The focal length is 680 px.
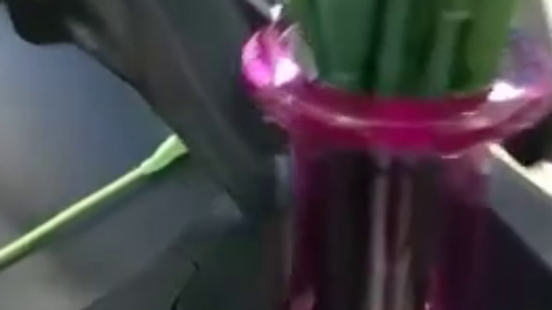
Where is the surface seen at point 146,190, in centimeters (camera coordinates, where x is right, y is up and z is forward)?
(-7.4, -1.9, 40.3)

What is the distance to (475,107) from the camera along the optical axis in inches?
2.97

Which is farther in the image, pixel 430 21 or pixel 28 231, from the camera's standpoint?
pixel 28 231

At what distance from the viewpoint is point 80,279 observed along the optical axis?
1.260 feet

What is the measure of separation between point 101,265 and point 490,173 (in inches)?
12.86

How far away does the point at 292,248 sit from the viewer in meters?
0.089

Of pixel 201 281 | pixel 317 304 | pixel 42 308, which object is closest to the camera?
pixel 201 281

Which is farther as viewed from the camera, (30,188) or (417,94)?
(30,188)

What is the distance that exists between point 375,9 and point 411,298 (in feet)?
0.123

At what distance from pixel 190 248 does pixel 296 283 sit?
21mm

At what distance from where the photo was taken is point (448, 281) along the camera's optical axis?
87 mm

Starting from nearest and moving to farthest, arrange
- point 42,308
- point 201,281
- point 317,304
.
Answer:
point 201,281
point 317,304
point 42,308

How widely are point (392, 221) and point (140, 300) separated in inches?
1.20

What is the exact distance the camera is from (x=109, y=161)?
422 millimetres

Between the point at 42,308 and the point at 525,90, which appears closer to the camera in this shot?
the point at 525,90

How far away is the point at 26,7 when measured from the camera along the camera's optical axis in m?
0.129

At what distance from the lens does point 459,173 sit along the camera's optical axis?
80 millimetres

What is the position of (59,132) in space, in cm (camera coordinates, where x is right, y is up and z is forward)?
(-13.9, 1.6, 44.8)

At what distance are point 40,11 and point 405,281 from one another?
3.41 inches

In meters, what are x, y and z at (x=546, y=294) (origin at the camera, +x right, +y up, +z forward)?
(0.028, -0.014, 0.071)

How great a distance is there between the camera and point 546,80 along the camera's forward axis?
7.8cm

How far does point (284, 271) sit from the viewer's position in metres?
0.088
